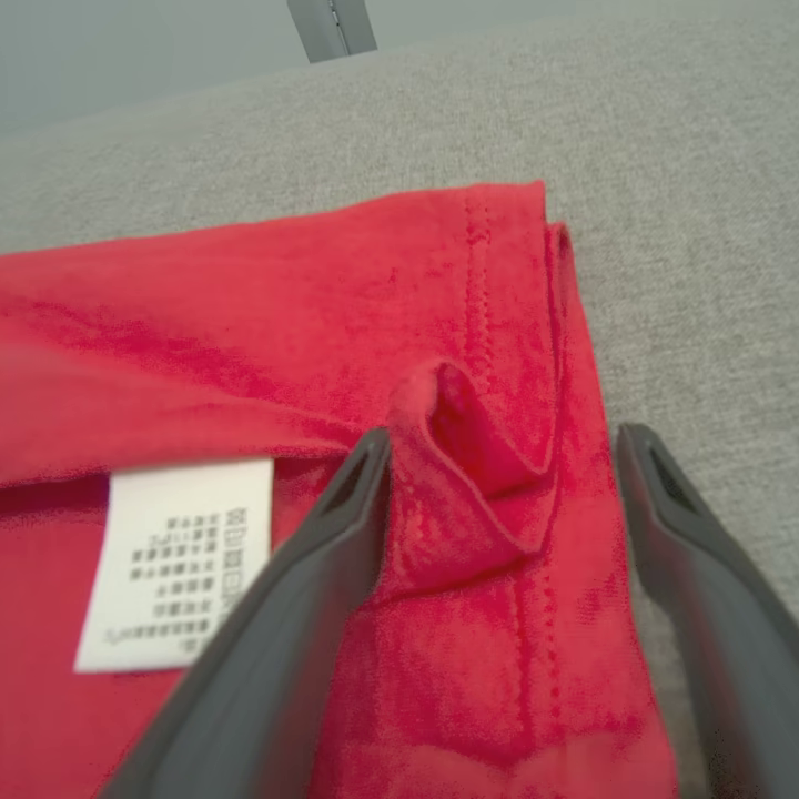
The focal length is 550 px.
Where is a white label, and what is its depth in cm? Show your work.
Pixel: (177, 562)
Opposite edges: (160, 669), (200, 465)
Span in the image = sqrt((200 - 160)^2 + (669 - 465)^2) = 208 px
Physical span: about 3.2 cm
Distance from the camera = focal length * physical span / span in the image = 550 * 3.2 / 208 = 8.5 cm
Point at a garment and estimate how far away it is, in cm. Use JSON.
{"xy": [164, 334], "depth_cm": 11.8}
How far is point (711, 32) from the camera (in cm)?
20.0
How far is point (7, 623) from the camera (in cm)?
9.0
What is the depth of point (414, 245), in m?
0.124
